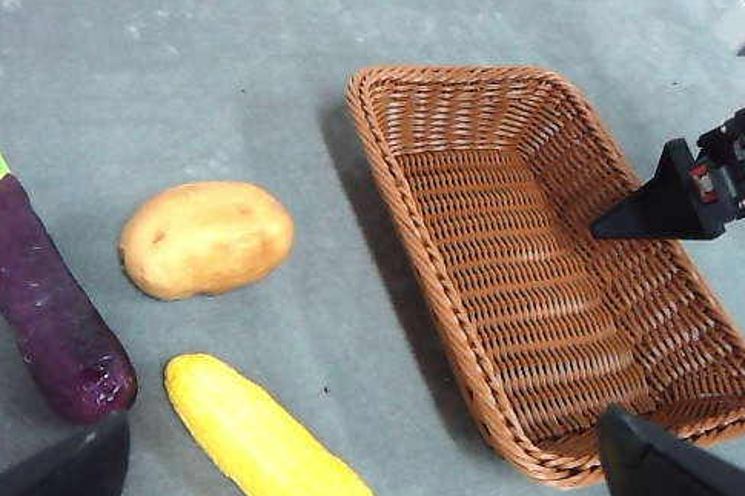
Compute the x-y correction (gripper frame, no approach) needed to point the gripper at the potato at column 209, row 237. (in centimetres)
8.2 centimetres left, 3.0 centimetres down
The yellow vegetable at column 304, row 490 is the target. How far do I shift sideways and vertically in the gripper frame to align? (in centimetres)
2.8 centimetres left, 12.3 centimetres down
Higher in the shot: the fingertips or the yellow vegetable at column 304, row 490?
the fingertips
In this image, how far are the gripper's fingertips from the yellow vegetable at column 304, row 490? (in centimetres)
19.6 centimetres
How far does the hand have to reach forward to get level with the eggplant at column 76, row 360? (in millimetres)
173 millimetres
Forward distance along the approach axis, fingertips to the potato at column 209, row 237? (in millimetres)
238 millimetres
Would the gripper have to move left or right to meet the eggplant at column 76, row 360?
left
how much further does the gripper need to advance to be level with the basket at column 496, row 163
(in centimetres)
42.4 centimetres
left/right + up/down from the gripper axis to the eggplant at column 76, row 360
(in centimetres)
13.2 centimetres left, 6.9 centimetres down
